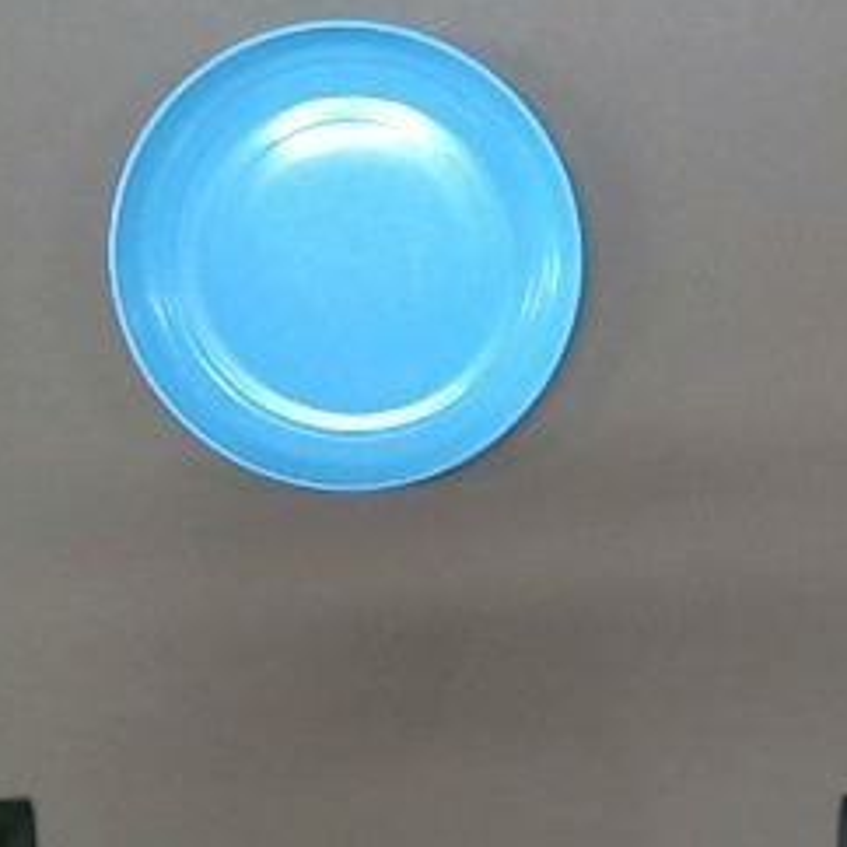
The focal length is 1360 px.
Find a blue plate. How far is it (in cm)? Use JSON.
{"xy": [344, 246], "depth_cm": 58.3}
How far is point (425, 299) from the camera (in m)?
0.59
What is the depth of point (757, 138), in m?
0.59
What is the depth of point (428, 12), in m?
0.58
